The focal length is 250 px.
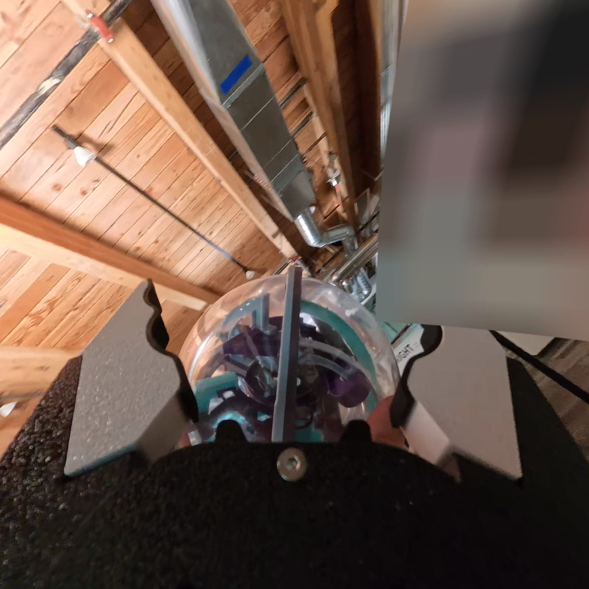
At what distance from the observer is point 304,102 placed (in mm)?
2545

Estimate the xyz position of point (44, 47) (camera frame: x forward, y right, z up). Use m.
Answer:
(1.327, -1.345, 1.327)

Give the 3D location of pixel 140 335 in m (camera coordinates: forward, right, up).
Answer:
(0.086, -0.054, -0.014)

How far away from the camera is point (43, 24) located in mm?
1279

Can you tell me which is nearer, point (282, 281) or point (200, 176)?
point (282, 281)

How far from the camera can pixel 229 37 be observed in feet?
3.80

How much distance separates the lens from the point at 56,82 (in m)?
1.09

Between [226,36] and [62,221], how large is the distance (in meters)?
1.74

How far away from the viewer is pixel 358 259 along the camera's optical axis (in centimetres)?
371.9

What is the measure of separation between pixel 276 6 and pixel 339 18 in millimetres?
700

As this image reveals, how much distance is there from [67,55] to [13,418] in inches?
141.61

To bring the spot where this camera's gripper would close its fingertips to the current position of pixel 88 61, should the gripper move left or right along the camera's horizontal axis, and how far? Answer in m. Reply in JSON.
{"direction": "left", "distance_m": 1.215}

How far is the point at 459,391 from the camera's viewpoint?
69 mm

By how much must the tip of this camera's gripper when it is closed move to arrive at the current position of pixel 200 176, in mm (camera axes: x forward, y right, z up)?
(2181, -891, 1097)

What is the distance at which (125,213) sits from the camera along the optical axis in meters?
2.12

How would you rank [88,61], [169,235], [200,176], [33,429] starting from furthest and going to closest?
[169,235] → [200,176] → [88,61] → [33,429]

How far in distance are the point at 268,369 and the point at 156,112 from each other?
2393 millimetres

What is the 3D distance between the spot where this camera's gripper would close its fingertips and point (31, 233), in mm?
2155

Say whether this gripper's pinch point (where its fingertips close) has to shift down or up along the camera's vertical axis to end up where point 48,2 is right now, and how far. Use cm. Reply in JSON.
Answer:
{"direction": "up", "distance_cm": 146.2}

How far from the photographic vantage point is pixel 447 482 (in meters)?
0.05

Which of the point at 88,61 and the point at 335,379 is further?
the point at 88,61

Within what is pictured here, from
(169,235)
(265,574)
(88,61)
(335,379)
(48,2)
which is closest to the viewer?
(265,574)

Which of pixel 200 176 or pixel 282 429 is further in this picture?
pixel 200 176

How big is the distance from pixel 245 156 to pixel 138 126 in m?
0.81

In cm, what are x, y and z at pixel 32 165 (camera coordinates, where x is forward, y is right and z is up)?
(158.5, -167.8, 82.9)

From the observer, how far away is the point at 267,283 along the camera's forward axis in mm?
155

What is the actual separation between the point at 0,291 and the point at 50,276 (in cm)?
30.3
